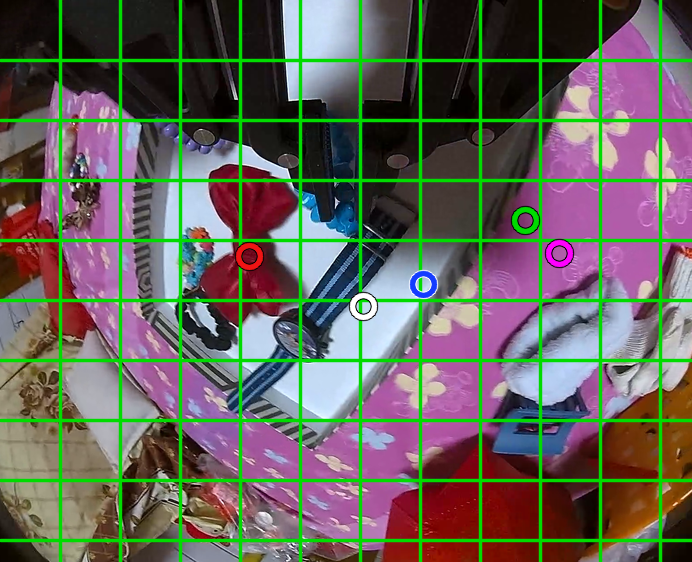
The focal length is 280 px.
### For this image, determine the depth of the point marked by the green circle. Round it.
Roughly 0.12 meters

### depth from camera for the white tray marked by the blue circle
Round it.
Roughly 0.15 meters

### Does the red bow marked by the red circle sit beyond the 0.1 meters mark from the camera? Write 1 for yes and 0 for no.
1

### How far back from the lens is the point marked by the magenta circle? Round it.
Roughly 0.12 meters

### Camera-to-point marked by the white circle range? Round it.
Roughly 0.17 meters

